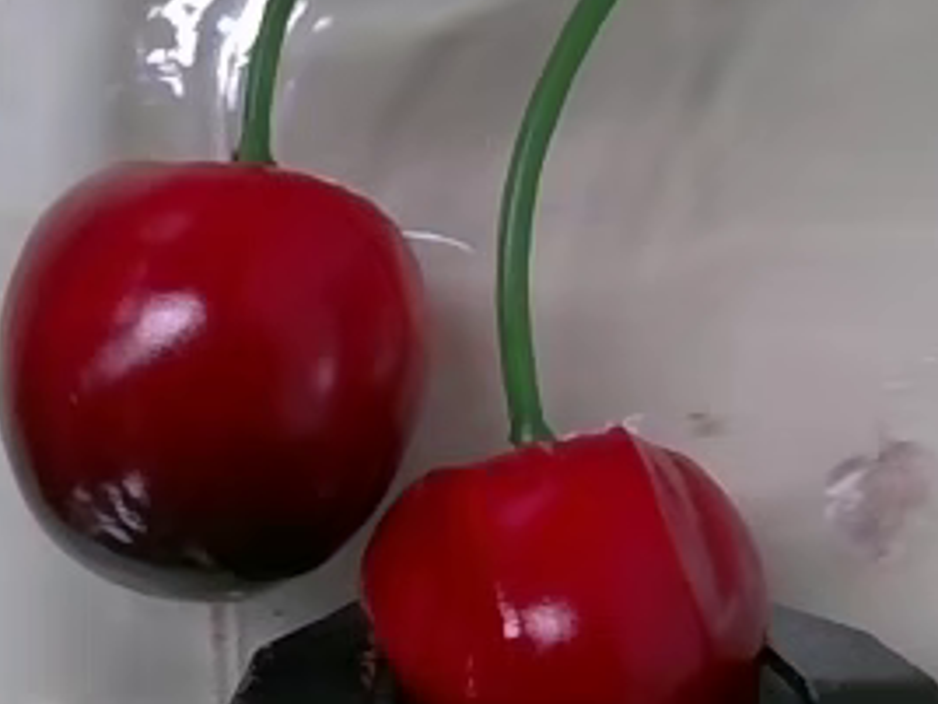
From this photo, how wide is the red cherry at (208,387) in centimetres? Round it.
The red cherry at (208,387): about 3 cm.

